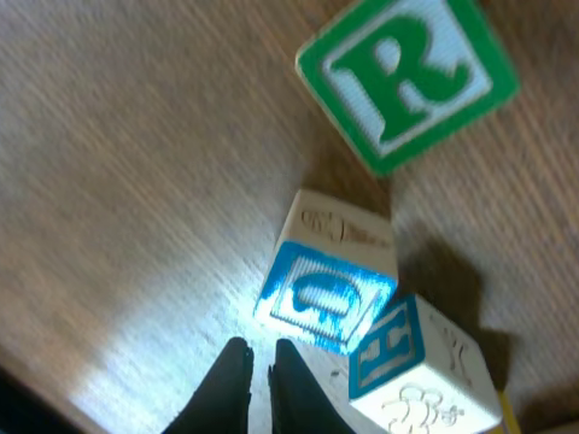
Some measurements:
[request] Assess if the surface at (16,23) is at a larger distance from the camera than the surface at (110,312). Reply YES or NO.
[reply] NO
[request] Assess if the surface at (393,128) is at a larger distance from the camera than the surface at (341,333). Reply YES or NO.
[reply] NO
[request] Assess if the surface at (545,400) is at a larger distance from the camera than the surface at (492,203). Reply YES or NO.
[reply] YES
[request] The surface at (88,411) is how far from the camera?
[reply] It's roughly 20.1 centimeters from the lens.
